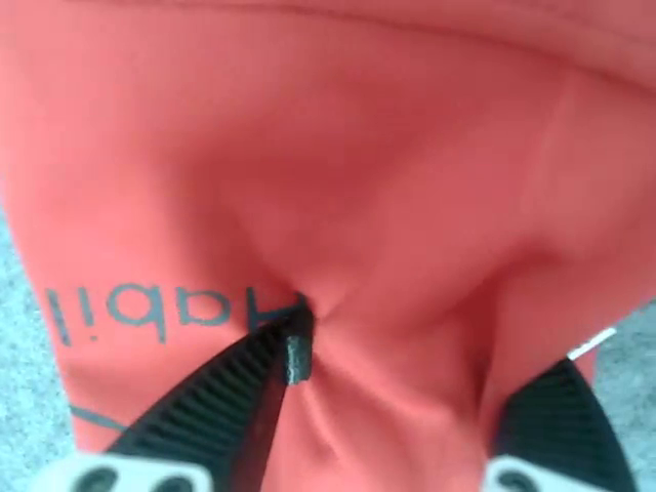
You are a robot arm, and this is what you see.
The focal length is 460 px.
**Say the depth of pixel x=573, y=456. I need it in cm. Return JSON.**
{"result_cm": 8.0}

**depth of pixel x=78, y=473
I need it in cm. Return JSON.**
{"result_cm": 7.3}

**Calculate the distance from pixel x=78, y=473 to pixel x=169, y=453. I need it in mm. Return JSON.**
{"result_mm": 15}

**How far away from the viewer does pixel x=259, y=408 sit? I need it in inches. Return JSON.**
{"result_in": 3.8}

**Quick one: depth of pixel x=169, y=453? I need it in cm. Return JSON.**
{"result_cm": 8.2}

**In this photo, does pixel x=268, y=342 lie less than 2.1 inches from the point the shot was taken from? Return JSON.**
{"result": false}

